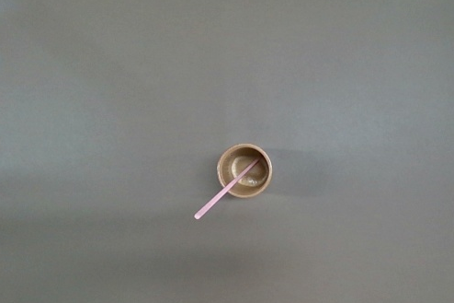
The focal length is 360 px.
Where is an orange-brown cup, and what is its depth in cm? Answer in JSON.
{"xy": [234, 160], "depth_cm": 62.6}
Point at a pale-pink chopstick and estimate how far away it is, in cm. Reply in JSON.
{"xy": [230, 185], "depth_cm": 60.7}
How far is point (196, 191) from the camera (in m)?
0.654
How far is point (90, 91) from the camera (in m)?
0.636
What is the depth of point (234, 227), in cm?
66.1
